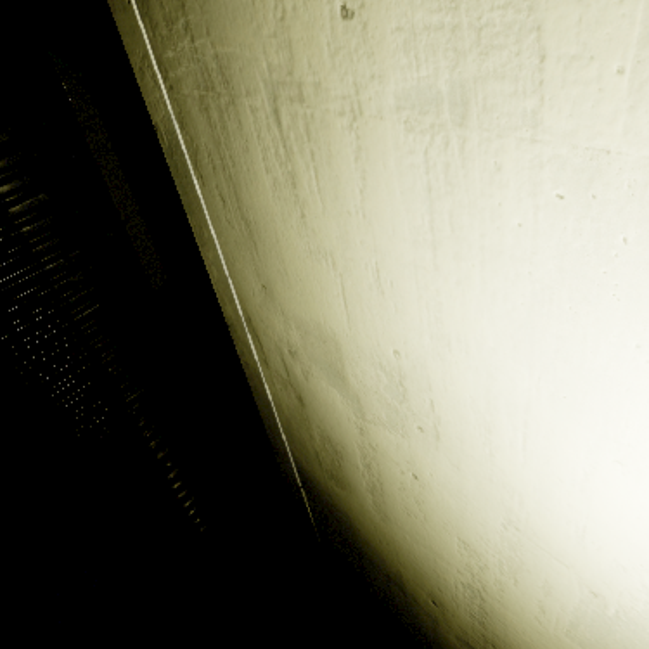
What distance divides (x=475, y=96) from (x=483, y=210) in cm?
38

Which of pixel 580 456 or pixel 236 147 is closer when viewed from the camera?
pixel 580 456

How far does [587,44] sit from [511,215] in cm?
56

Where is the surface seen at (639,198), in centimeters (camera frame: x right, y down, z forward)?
(82, -33, 139)

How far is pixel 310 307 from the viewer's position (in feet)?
9.96

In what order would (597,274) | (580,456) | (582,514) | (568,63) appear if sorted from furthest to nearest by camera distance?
(582,514) > (580,456) > (597,274) > (568,63)

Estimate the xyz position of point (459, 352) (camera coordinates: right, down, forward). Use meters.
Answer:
(0.57, 0.11, 2.31)

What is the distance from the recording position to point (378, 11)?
1.65 meters

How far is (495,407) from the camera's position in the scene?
92.0 inches

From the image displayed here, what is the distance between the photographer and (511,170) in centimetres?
163

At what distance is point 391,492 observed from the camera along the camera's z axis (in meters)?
3.63

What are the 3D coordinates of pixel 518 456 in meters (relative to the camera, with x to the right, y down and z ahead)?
(0.84, 0.56, 2.42)

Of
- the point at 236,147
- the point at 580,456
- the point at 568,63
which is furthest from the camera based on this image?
the point at 236,147

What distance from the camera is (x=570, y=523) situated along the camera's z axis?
7.92ft

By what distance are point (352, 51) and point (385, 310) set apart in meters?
1.14

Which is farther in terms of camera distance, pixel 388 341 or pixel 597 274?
pixel 388 341

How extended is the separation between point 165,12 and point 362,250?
1426 millimetres

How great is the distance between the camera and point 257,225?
2968mm

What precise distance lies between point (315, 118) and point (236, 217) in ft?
3.53

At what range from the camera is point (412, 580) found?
14.0 feet

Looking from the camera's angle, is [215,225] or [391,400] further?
[215,225]

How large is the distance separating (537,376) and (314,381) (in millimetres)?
1740

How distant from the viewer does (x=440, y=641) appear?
4.56m
